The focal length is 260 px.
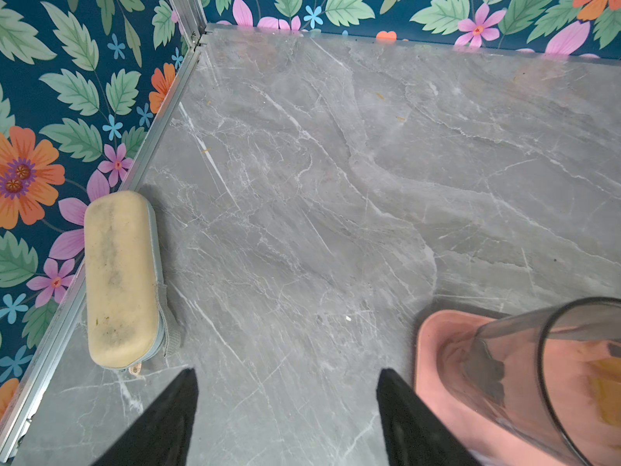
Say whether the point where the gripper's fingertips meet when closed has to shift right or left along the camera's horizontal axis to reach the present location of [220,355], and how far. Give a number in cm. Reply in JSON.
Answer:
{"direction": "left", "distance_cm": 8.7}

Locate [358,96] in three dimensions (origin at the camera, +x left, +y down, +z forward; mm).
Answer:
(-68, -186, 390)

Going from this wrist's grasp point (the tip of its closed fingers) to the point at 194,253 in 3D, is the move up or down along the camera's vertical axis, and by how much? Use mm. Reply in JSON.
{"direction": "up", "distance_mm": 28}

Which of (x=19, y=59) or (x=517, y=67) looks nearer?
(x=19, y=59)

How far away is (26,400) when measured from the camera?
26.4cm

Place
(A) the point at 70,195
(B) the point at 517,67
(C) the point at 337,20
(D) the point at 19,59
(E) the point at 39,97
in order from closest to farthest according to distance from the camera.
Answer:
1. (D) the point at 19,59
2. (E) the point at 39,97
3. (A) the point at 70,195
4. (B) the point at 517,67
5. (C) the point at 337,20

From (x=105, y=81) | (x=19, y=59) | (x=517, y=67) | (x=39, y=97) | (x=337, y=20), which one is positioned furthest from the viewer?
(x=337, y=20)

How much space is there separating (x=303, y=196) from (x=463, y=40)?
1.205 ft

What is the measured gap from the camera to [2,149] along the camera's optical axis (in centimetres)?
24.6

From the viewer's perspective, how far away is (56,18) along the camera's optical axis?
10.86 inches

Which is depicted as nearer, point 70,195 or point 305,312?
point 305,312

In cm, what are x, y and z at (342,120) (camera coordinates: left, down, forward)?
(-4.3, -14.9, 37.5)

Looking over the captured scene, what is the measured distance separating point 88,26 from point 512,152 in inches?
21.97

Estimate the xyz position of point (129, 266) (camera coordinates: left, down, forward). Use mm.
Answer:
(186, 32, 252)

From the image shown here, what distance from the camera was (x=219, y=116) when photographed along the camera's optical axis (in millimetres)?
380

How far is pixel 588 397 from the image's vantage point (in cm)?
19.3

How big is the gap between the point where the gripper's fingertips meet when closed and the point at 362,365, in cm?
19.6

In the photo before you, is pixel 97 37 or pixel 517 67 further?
pixel 517 67

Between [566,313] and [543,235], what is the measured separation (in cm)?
21.1

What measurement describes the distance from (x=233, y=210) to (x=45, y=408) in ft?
0.91

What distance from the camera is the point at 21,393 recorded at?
0.28 metres

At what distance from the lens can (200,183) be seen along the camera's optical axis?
1.115 feet

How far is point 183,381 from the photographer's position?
0.08 meters

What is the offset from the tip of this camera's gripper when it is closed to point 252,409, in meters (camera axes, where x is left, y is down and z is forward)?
(0.049, 0.110, 0.157)

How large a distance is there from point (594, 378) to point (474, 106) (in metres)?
0.32

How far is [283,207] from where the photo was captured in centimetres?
32.7

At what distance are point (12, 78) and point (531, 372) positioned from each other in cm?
48.4
